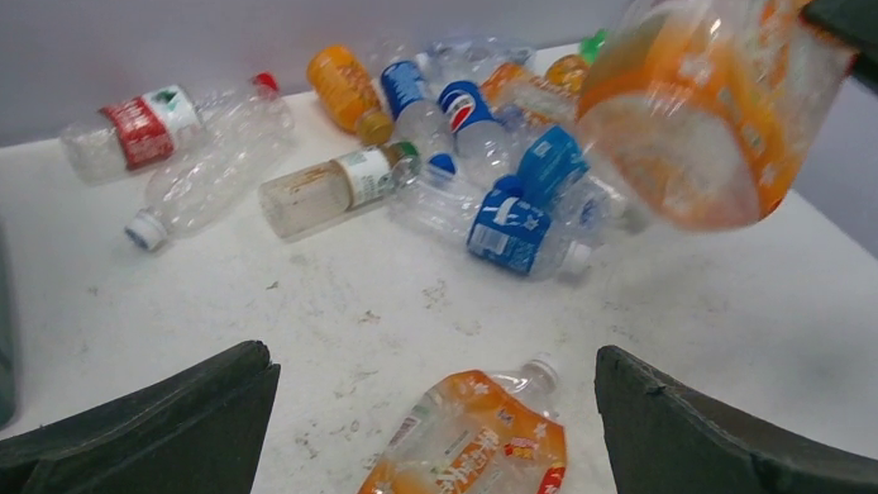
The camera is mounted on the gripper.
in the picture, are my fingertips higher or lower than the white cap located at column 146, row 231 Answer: lower
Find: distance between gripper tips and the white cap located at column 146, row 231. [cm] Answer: 44.2 cm
